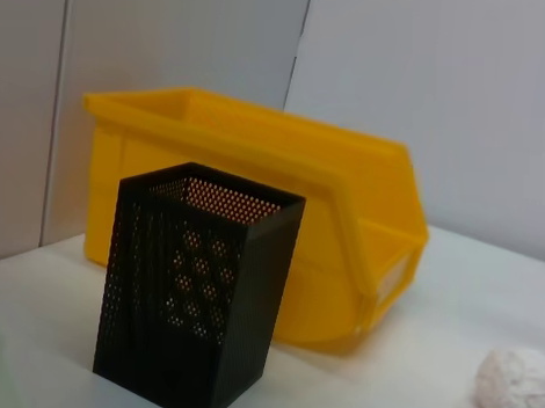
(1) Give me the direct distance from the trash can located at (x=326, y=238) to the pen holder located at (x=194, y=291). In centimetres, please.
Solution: 11.1
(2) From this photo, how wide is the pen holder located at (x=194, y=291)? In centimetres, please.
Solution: 9.6
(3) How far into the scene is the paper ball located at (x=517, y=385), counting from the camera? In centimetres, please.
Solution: 38.6
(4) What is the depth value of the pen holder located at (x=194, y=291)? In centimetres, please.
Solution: 33.2
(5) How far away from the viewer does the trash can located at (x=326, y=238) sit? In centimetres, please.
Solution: 40.7
